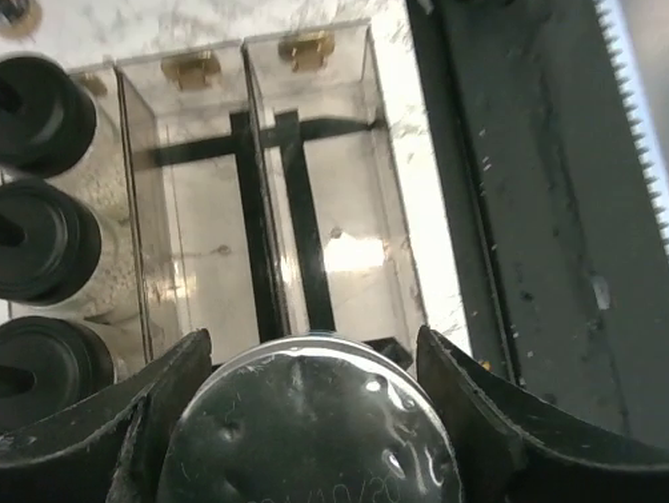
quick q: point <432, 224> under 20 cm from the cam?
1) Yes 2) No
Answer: 2
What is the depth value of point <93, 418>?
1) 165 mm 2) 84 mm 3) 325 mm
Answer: 2
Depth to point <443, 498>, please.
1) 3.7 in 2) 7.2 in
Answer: 1
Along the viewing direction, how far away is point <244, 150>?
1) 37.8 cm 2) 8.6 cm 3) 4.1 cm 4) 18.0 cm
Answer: 1
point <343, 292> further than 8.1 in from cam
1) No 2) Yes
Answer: 2
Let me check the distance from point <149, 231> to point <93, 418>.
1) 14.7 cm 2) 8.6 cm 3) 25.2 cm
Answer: 3
